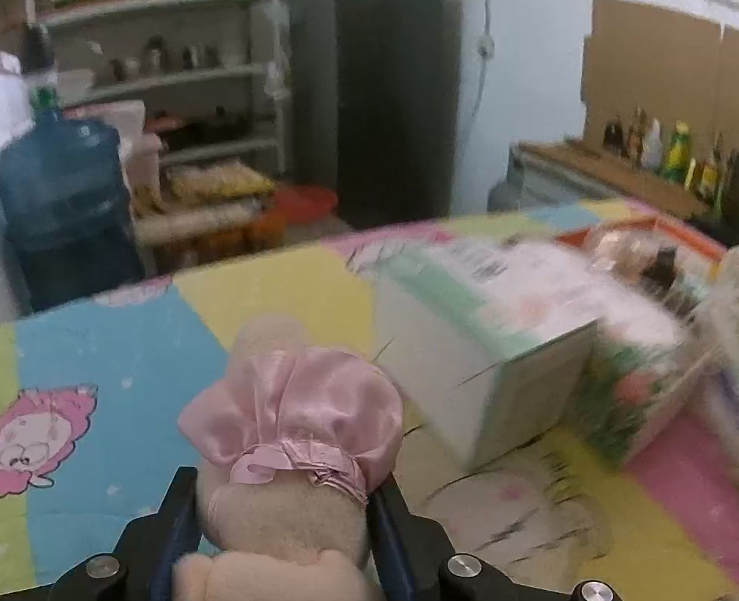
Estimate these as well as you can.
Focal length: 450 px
When the point at column 82, row 158 and the point at column 219, row 233 are compared by camera distance, the farther is the point at column 219, row 233.
The distance between the camera and the point at column 642, row 449 comes out to 20.1 centimeters.
The distance between the lens and the point at column 77, row 242 is 71.5 centimeters.
